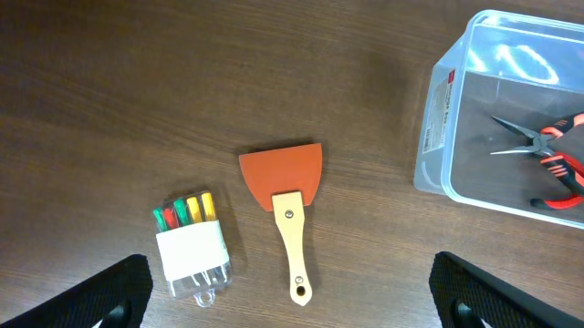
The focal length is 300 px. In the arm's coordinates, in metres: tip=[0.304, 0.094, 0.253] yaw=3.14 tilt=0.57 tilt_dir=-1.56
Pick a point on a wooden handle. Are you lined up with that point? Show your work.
Wooden handle: pixel (288, 208)
Spot straight below the gripper: (294, 217)
Gap right in the image: about -0.006 m
Gap up in the image: about 0.011 m
Image right, in the arm's axes = (cos(yaw), sin(yaw)) = (cos(3.14), sin(3.14)) = (-1.000, 0.002)
Image up, in the arm's axes = (-sin(yaw), cos(yaw)) = (-0.002, -1.000)
Move = gap right * image right + gap up * image up = -0.006 * (-1.000, 0.002) + 0.011 * (-0.002, -1.000) = (0.006, -0.011) m
Goal = tip + move = (0.304, 0.094) + (0.006, -0.011) = (0.310, 0.083) m
Length of the move = sqrt(0.006^2 + (-0.011)^2) = 0.013 m
Lined up (within 0.02 m)? 0.013 < 0.02, so yes
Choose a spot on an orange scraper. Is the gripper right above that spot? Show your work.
Orange scraper: pixel (283, 169)
Spot straight below the gripper: (294, 217)
Gap right in the image: about -0.013 m
Gap up in the image: about 0.056 m
Image right, in the arm's axes = (cos(yaw), sin(yaw)) = (cos(3.14), sin(3.14)) = (-1.000, 0.002)
Image up, in the arm's axes = (-sin(yaw), cos(yaw)) = (-0.002, -1.000)
Move = gap right * image right + gap up * image up = -0.013 * (-1.000, 0.002) + 0.056 * (-0.002, -1.000) = (0.013, -0.056) m
Goal = tip + move = (0.304, 0.094) + (0.013, -0.056) = (0.317, 0.038) m
Length of the move = sqrt(0.013^2 + (-0.056)^2) = 0.057 m
Lined up (within 0.02 m)? 0.057 >= 0.02, so no
